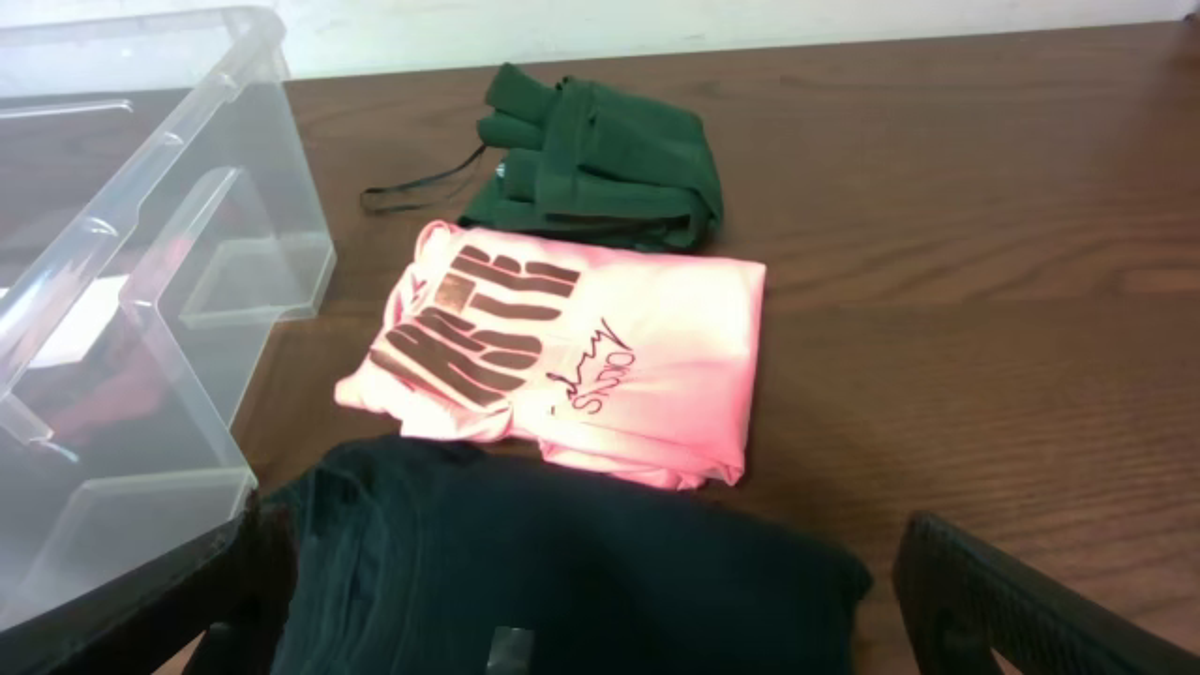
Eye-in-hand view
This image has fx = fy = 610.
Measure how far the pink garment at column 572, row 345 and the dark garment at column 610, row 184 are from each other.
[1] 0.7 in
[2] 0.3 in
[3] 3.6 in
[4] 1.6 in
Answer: 3
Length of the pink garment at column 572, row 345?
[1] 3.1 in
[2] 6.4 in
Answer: 2
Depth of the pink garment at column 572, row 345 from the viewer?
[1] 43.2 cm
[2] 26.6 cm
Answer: 2
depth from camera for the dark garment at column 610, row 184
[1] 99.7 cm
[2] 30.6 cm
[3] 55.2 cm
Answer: 2
